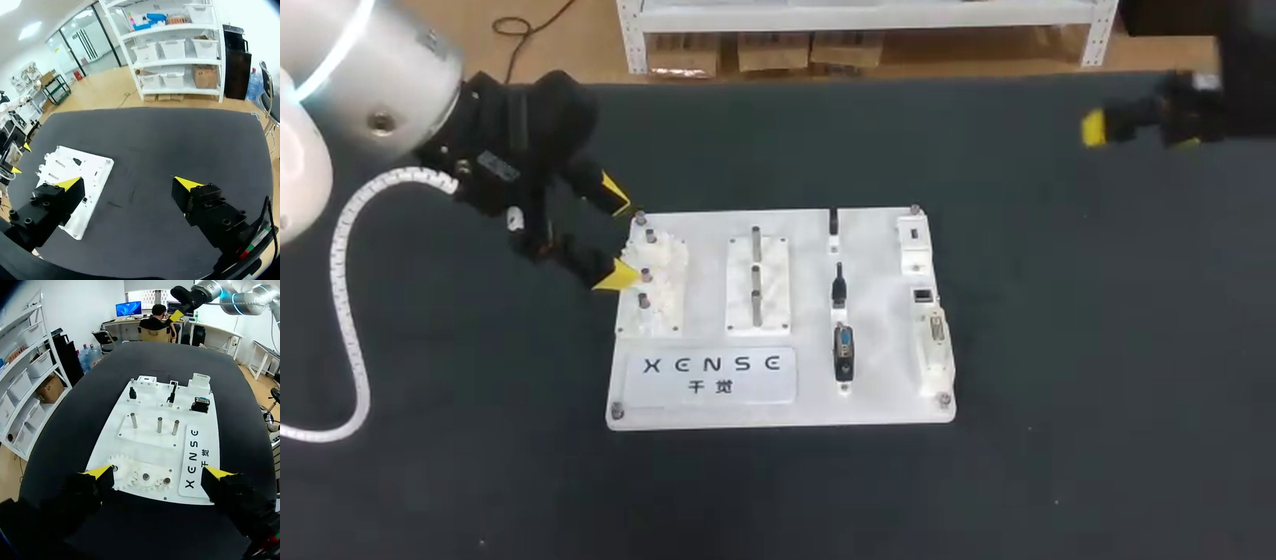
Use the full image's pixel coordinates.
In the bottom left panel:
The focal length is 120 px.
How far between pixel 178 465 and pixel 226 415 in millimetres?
192

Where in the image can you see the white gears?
(140, 478)

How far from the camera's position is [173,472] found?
193mm

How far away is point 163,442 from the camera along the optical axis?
232 mm

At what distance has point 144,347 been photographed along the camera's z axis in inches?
23.31

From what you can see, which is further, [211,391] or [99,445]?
[211,391]

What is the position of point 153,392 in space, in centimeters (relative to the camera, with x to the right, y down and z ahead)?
(3.7, -7.6, 33.2)

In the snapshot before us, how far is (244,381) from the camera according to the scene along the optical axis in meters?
0.364

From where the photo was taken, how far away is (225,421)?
25.1 centimetres

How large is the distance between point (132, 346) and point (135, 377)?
1.205 feet

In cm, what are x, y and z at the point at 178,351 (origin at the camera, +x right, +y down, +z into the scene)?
(18.7, -35.6, 53.9)

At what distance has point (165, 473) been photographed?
7.57 inches

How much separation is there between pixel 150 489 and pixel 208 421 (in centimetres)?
19.7

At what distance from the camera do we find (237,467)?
0.178 meters

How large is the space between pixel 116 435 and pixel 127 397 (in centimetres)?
11.9

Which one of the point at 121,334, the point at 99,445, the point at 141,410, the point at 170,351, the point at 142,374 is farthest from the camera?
the point at 121,334

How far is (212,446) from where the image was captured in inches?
8.44

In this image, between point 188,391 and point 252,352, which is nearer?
point 188,391
